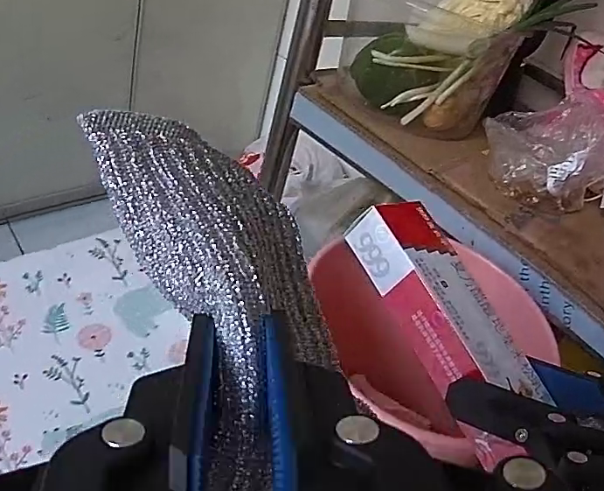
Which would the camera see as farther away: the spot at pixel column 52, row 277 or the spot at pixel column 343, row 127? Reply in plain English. Given the spot at pixel column 52, row 277 and the spot at pixel column 343, row 127, the farther one from the lens is the spot at pixel column 343, row 127.
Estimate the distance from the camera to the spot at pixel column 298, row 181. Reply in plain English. The spot at pixel column 298, row 181 sits 986 mm from the camera.
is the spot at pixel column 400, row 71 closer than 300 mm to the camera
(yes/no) no
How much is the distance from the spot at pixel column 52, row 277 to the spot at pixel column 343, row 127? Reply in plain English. Going straight from the spot at pixel column 52, row 277 to the spot at pixel column 343, row 127 covers 375 mm.
